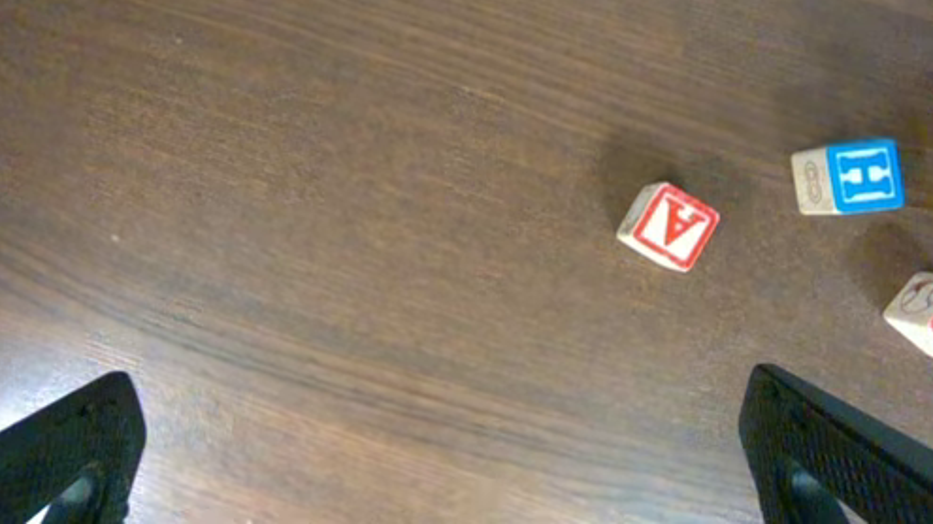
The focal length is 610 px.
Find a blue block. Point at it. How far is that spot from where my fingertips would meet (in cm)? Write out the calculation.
Where the fingertips would meet: at (439, 403), depth ≈ 9.5 cm
Blue block: at (852, 176), depth ≈ 26.7 cm
Ahead = object depth - fingertip depth = 26.7 - 9.5 = 17.2 cm
Right of the fingertips ≈ 18.0 cm
Down from the fingertips ≈ -3.8 cm
Straight-line distance = √(ahead² + right² + down²) = √(17.2² + 18.0² + (-3.8)²) = 25.2 cm
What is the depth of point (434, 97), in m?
0.312
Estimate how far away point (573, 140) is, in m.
0.307
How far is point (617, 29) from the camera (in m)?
0.309
